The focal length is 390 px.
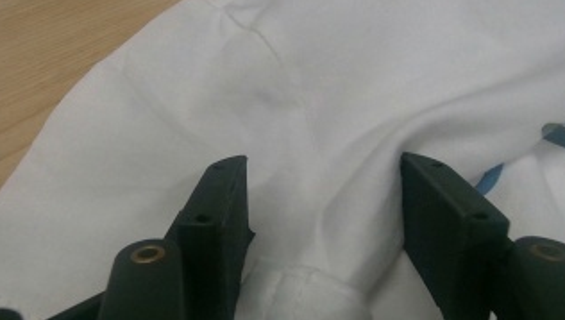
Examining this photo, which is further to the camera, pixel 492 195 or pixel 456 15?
pixel 456 15

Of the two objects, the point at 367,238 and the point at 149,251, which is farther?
the point at 367,238

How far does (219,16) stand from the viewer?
150 millimetres

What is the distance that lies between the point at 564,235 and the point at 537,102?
0.121 feet

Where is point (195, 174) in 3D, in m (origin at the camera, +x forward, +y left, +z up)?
(0.106, 0.024, -0.004)

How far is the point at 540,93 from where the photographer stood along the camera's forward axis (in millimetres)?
108

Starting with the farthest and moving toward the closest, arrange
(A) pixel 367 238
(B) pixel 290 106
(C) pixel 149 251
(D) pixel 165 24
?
(D) pixel 165 24
(B) pixel 290 106
(A) pixel 367 238
(C) pixel 149 251

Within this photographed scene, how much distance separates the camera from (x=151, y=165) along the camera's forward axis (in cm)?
10.9

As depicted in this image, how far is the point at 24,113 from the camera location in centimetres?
13.4

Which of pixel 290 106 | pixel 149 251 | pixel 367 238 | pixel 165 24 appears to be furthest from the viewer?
pixel 165 24

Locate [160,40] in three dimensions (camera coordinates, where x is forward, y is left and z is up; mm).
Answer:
(141, 45, 44)

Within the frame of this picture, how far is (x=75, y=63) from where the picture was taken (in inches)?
5.67

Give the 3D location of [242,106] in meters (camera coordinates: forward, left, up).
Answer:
(0.121, 0.012, 0.017)

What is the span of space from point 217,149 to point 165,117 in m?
0.021

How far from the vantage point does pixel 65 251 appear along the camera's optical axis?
0.095 metres

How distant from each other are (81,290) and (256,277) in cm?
4.1

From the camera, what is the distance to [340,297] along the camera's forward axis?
0.277 feet

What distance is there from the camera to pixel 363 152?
0.336ft

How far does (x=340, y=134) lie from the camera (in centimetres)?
10.8

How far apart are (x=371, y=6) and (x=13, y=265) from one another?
0.140 meters

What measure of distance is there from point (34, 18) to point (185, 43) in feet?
0.225

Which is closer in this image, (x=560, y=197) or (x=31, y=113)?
(x=560, y=197)
